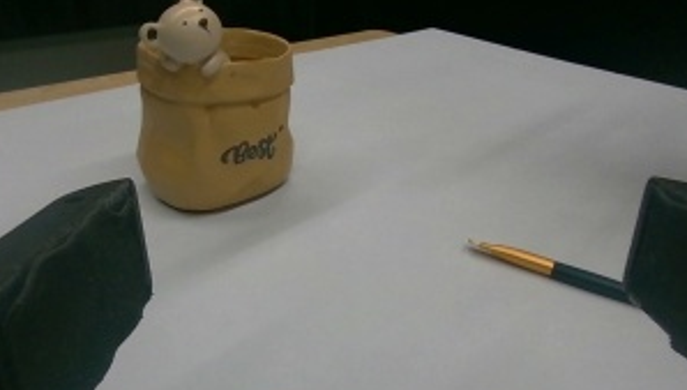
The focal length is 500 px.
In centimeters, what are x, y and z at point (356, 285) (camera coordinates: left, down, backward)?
(-0.6, 4.1, -22.4)

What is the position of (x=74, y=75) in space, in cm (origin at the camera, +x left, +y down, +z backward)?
(87.0, -38.8, -165.0)

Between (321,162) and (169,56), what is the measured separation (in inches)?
5.09

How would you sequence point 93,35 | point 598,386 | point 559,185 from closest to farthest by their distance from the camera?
point 598,386, point 559,185, point 93,35

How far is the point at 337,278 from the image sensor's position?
0.228 m

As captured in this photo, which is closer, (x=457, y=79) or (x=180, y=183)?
(x=180, y=183)

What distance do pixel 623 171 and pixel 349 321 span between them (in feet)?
0.798

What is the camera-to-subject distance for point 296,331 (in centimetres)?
19.8

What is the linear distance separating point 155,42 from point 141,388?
0.476 ft

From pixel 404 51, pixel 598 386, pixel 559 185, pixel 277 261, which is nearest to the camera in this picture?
pixel 598 386

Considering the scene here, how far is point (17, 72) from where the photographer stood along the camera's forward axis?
152.8 centimetres

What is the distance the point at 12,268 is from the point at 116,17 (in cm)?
196.6

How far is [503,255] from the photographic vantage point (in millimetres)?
242

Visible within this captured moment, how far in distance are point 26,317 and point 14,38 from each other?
1812 millimetres

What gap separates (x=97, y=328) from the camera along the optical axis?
73mm

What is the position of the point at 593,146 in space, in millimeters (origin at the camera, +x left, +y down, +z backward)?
(-189, -36, -376)

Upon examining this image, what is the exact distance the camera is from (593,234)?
0.271m

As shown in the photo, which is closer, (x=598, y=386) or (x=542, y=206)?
(x=598, y=386)

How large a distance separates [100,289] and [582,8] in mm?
1113

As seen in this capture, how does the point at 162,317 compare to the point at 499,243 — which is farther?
the point at 499,243

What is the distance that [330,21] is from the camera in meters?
1.527

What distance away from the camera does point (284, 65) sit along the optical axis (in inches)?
10.15

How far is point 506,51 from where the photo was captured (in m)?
0.608
